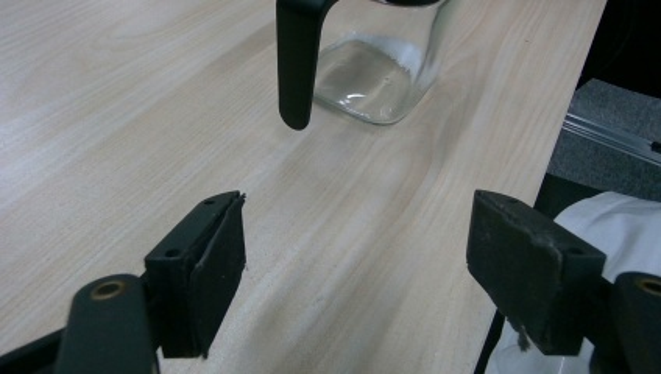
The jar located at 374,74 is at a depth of 8.1in.
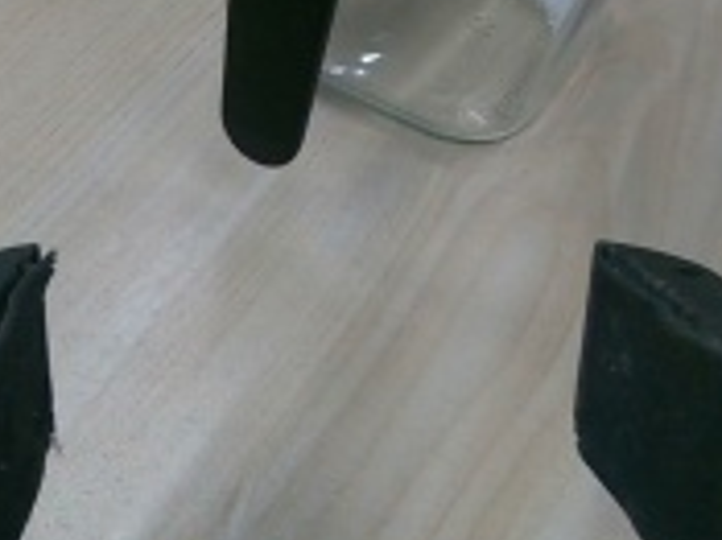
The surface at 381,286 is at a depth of 6.6in.
